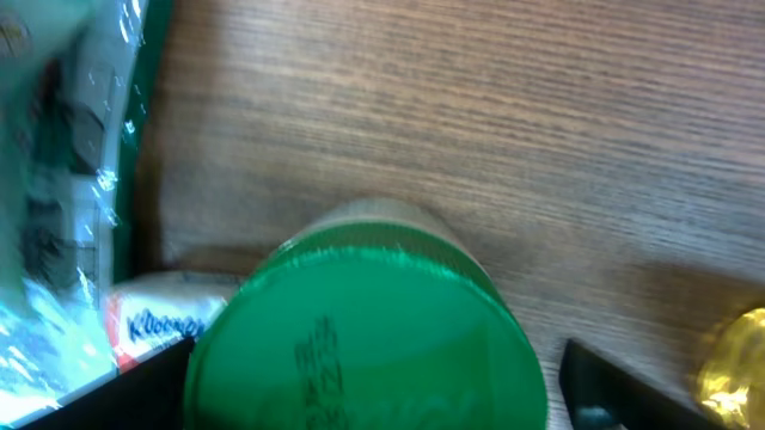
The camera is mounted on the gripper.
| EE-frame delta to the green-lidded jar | 0.1 in left; 1.1 in up; 0.8 in back |
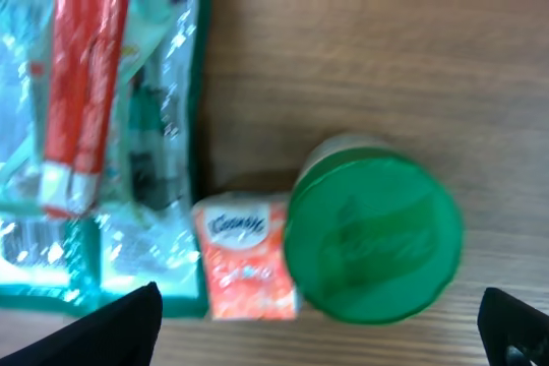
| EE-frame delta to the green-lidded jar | 0.7 in right; 0.2 in up; 1.0 in forward |
